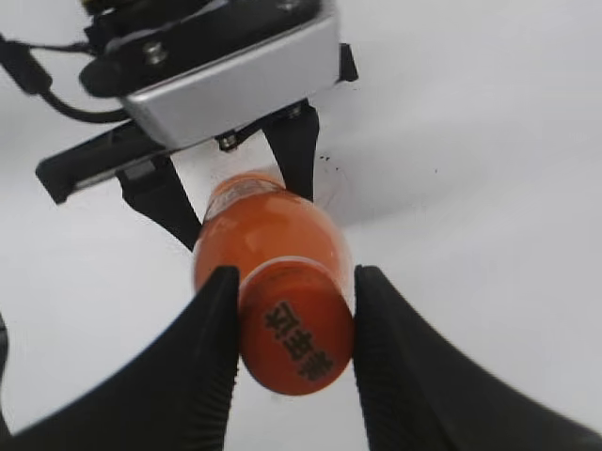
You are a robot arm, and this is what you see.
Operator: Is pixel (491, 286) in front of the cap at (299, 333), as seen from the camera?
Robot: no
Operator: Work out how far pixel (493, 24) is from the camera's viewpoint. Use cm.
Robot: 36.4 centimetres
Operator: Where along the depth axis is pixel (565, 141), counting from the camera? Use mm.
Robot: 382 millimetres
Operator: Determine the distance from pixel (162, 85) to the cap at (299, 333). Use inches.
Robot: 3.4 inches
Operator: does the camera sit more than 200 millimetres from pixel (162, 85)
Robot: no
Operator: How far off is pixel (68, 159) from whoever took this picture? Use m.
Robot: 0.223 metres
